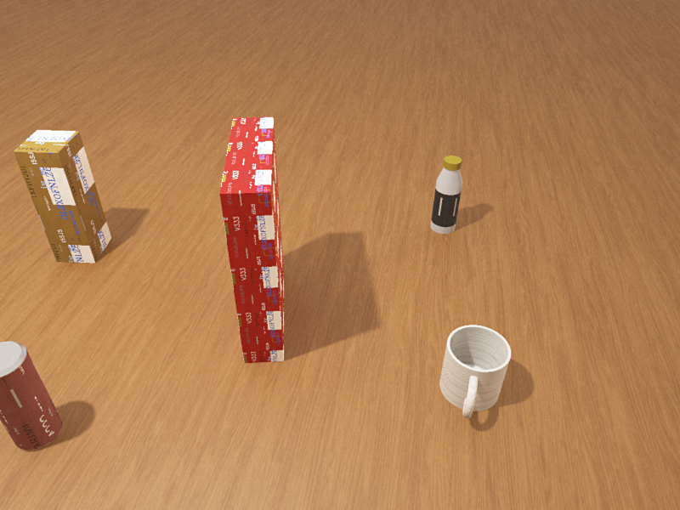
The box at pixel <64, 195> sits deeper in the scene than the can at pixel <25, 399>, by 24 centimeters.
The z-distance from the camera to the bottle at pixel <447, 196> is 94 centimeters.
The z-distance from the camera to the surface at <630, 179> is 116 centimeters.
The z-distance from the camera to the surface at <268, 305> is 68 centimeters.
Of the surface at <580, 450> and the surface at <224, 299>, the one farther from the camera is the surface at <224, 299>.
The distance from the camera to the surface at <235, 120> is 73 centimeters.
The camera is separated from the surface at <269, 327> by 70 centimeters.
